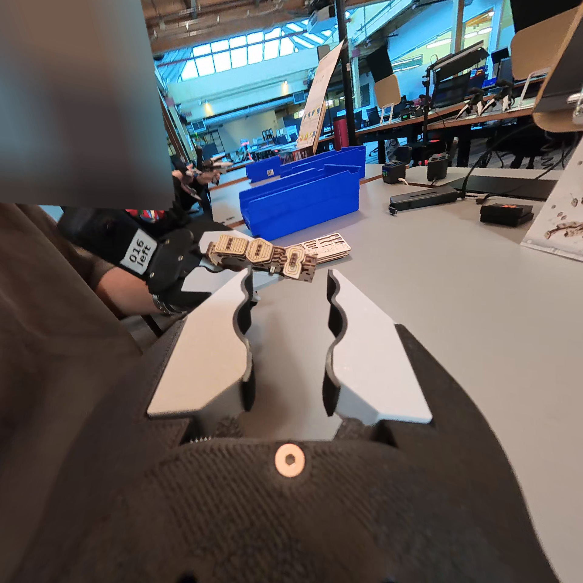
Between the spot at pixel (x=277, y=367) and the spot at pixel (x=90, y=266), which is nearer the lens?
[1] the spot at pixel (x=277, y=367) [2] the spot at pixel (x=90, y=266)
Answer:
1
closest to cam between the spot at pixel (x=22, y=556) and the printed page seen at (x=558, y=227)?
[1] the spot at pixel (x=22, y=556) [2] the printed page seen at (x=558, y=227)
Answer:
1
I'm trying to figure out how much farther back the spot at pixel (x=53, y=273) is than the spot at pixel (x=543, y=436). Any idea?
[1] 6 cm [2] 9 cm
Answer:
2
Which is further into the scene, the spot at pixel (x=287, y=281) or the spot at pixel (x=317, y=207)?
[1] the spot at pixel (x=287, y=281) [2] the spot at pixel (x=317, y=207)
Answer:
2
